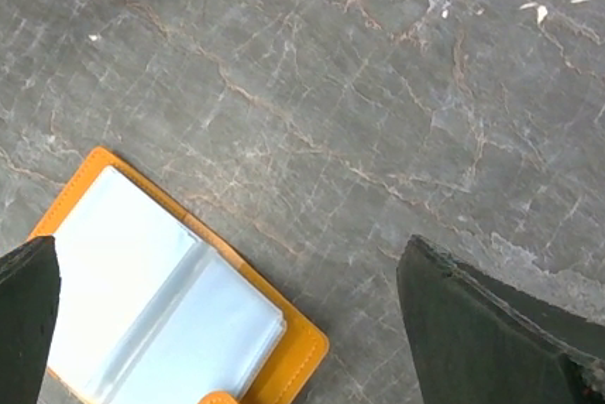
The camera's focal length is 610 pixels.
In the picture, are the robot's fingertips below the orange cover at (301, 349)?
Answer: No
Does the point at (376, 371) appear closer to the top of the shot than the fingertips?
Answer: No
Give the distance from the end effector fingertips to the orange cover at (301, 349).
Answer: About 10.4 centimeters
